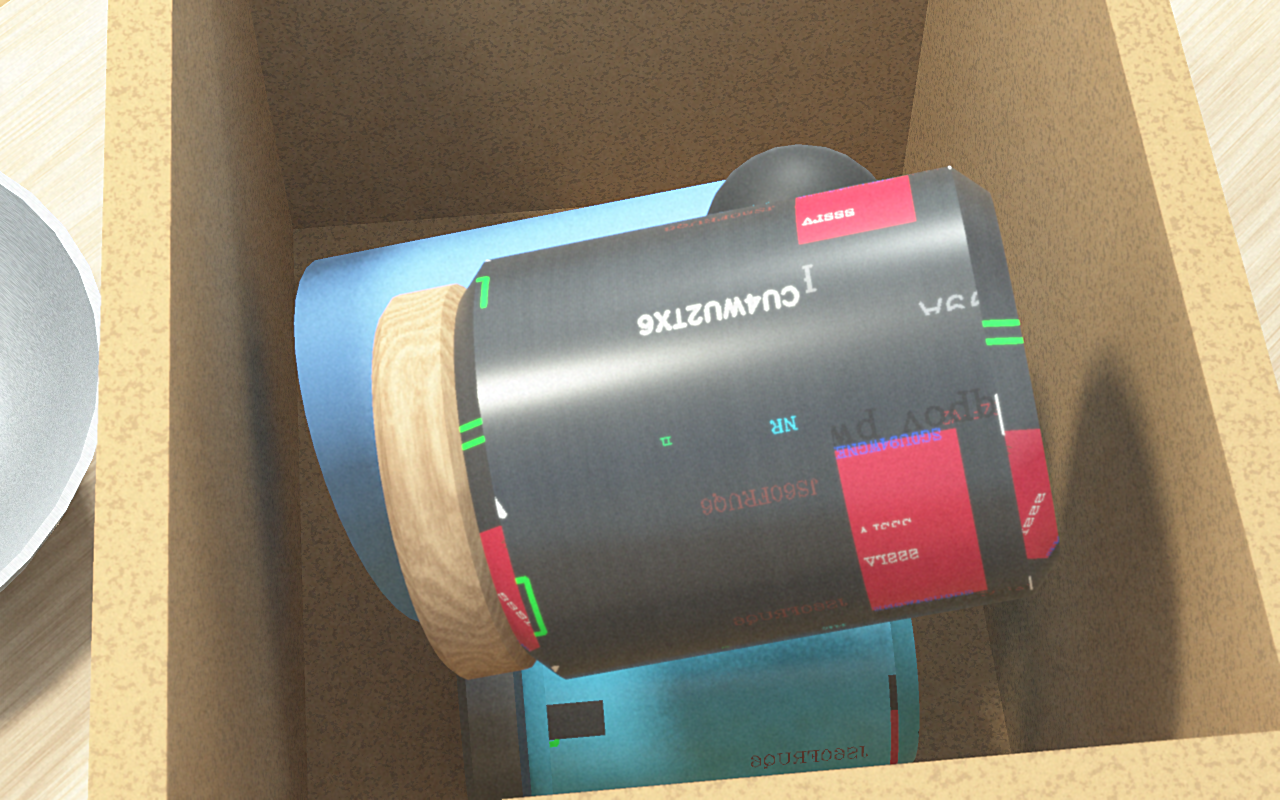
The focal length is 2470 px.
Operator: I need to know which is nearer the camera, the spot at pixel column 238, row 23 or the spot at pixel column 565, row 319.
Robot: the spot at pixel column 565, row 319
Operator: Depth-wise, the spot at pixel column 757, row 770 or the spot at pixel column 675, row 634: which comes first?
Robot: the spot at pixel column 675, row 634
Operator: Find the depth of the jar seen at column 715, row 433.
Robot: 41.4 centimetres
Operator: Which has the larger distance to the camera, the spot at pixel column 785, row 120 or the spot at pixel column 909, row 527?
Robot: the spot at pixel column 785, row 120
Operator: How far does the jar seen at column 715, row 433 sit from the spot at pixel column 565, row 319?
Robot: 3.4 centimetres
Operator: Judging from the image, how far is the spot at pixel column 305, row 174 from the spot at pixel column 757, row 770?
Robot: 22.2 centimetres
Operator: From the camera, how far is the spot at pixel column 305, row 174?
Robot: 68.8 centimetres
